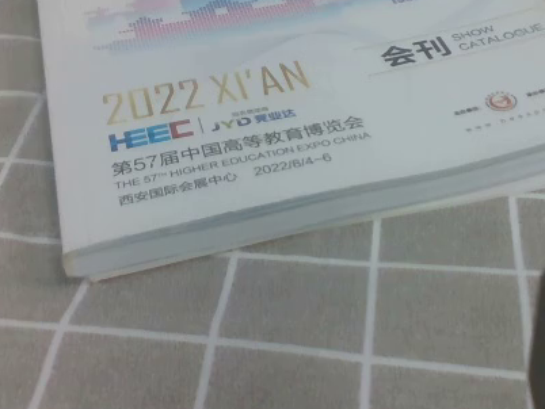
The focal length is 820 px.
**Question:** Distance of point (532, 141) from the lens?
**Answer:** ~28.8 centimetres

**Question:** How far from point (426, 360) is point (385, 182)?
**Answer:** ~6.4 centimetres

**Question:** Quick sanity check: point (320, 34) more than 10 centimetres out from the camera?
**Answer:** yep

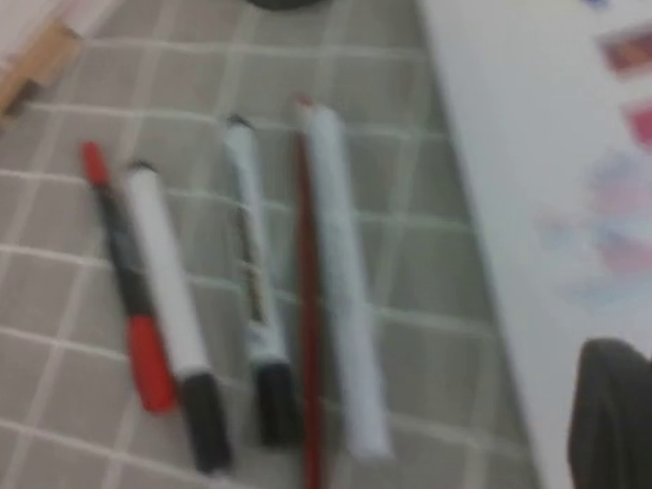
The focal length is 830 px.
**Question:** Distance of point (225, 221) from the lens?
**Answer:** ~37.6 centimetres

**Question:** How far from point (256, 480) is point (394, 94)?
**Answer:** ~17.6 centimetres

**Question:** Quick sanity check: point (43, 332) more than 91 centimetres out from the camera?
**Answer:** nope

